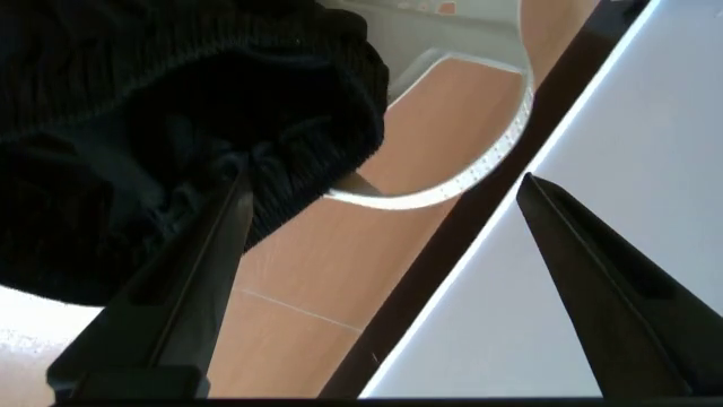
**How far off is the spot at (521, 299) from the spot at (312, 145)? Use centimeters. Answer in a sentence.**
The actual distance between the spot at (312, 145) and the spot at (521, 299) is close to 51.8 cm.

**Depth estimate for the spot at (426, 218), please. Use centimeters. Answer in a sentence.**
The spot at (426, 218) sits 71.3 cm from the camera.

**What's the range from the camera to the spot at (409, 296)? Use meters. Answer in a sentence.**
Looking through the camera, the spot at (409, 296) is about 0.750 m away.

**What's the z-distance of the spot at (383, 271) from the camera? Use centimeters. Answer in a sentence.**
Relative to the camera, the spot at (383, 271) sits at a depth of 72.6 cm.

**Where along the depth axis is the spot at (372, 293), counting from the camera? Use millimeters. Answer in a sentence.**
In this image, the depth of the spot at (372, 293) is roughly 738 mm.

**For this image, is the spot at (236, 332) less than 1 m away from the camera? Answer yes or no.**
Yes.

